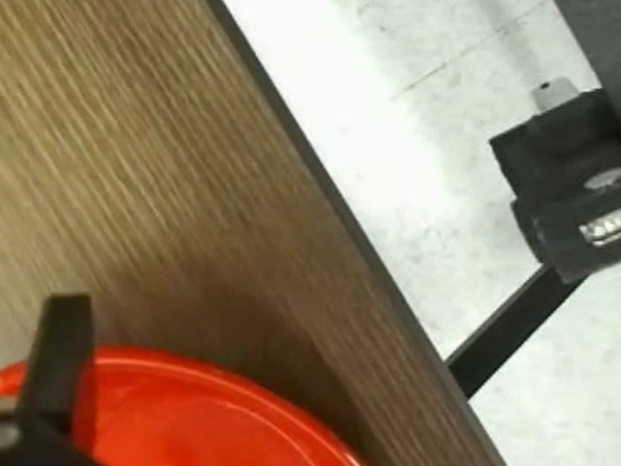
est. distance the point at (10, 237) to the red bowl at (220, 442) = 9.7 cm.
est. distance the point at (323, 266) to the point at (263, 153) = 3.8 cm.
est. distance the point at (309, 66) to the point at (323, 378) = 75.9 cm.
est. distance the point at (410, 343) to the point at (410, 167) = 74.9 cm.
